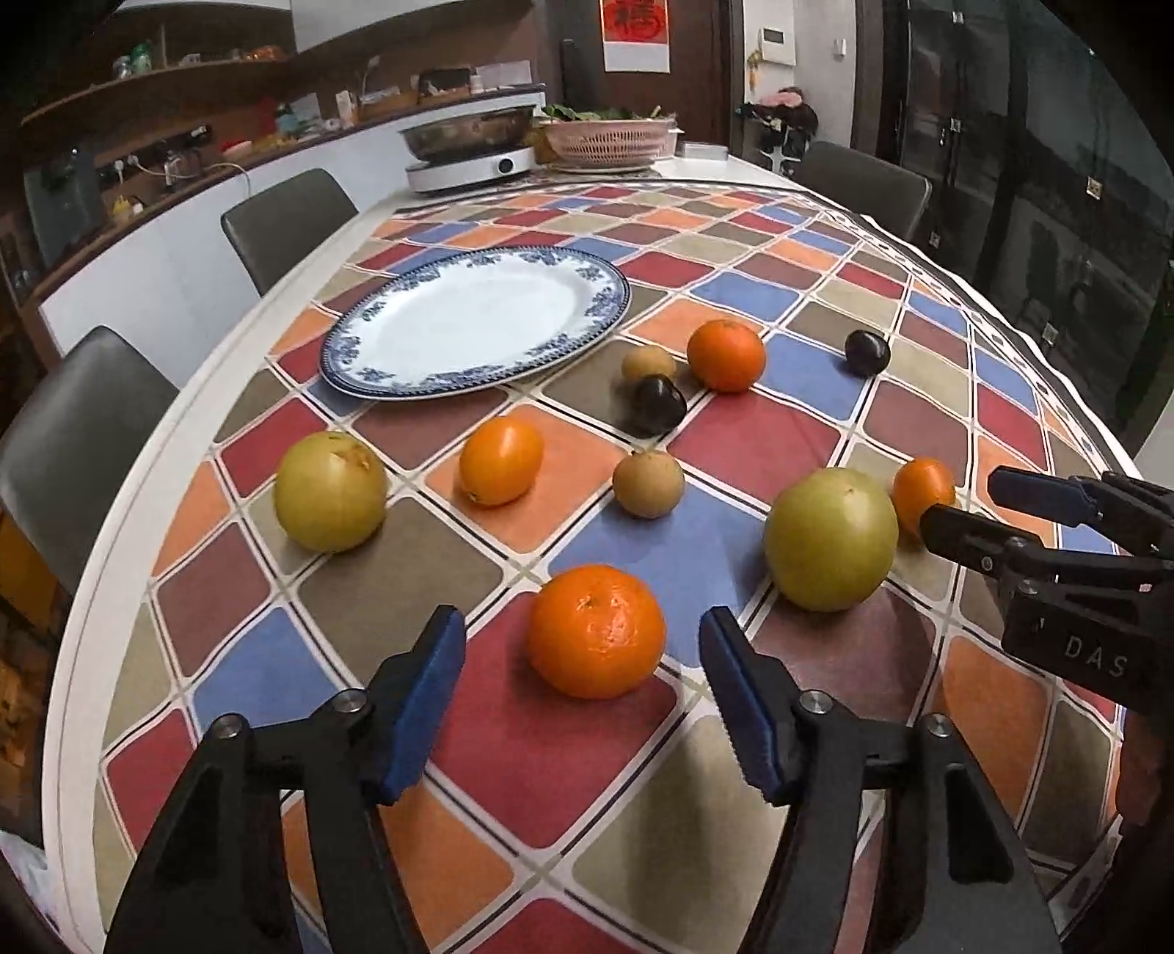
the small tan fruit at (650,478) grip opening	26 mm
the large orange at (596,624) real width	37 mm
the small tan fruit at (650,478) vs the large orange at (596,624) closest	the large orange
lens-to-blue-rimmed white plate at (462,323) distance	283 mm
